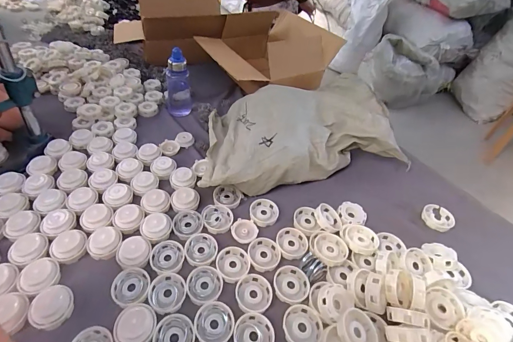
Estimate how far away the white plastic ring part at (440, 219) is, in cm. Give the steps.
Edge pixels: (421, 211), (455, 224)
Actual size ~ 8.1 cm
Size in the image = sqrt((455 - 421)**2 + (224 - 211)**2) = 36 px
Focal length ~ 300 px
Depth = focal length * actual size / size in the image = 300 * 8.1 / 36 = 67.5 cm
